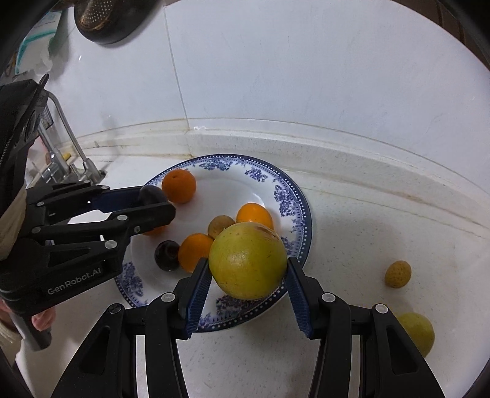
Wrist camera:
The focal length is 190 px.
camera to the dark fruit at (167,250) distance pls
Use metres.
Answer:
0.15 m
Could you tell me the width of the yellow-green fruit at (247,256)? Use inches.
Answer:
2 in
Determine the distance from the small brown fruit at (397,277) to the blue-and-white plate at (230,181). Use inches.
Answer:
8 in
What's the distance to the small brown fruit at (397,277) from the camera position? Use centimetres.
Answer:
12 cm
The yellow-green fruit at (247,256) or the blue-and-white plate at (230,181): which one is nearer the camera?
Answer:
the yellow-green fruit
